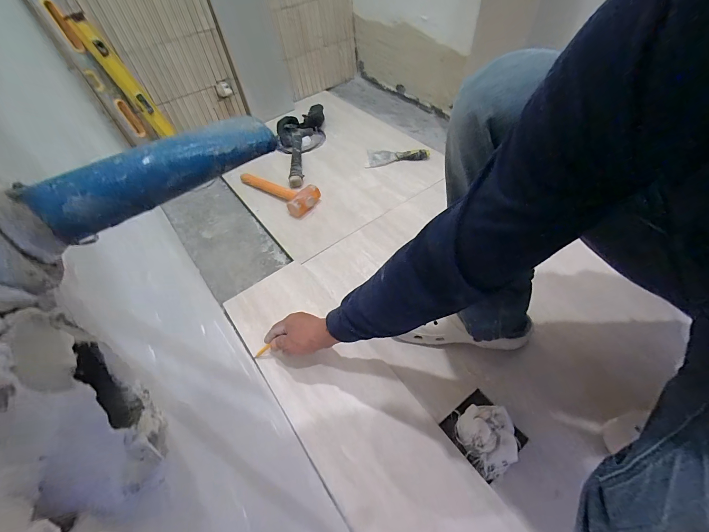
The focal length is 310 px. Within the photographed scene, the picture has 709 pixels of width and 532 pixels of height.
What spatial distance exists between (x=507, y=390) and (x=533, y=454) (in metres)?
0.101

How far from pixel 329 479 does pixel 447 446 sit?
0.636 feet

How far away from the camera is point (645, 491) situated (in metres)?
0.219

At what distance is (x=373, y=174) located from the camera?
3.283 feet

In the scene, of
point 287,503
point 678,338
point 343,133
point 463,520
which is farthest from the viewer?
point 343,133

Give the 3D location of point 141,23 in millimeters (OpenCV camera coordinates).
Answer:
(-662, -753, 976)

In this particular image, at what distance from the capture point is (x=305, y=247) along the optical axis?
2.667 ft

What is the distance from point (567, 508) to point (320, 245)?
2.213ft

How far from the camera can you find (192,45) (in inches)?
42.07

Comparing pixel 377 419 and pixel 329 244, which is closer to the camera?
pixel 377 419

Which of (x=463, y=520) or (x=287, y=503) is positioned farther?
(x=463, y=520)

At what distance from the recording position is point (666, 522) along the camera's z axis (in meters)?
0.199

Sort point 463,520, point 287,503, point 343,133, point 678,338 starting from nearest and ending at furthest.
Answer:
point 287,503 → point 463,520 → point 678,338 → point 343,133

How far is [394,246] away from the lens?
31.46 inches

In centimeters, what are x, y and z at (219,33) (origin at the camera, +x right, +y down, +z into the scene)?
(-44.7, -77.2, 104.2)

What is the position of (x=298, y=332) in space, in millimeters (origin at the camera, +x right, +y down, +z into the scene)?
(-94, 112, 528)

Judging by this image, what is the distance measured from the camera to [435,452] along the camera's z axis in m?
0.505

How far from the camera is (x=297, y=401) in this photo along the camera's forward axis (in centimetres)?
57.5

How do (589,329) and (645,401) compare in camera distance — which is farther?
(589,329)

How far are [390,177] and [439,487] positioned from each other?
2.619 feet

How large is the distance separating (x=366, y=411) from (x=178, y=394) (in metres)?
0.434

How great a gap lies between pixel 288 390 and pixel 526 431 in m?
0.420

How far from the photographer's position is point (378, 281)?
0.395 metres
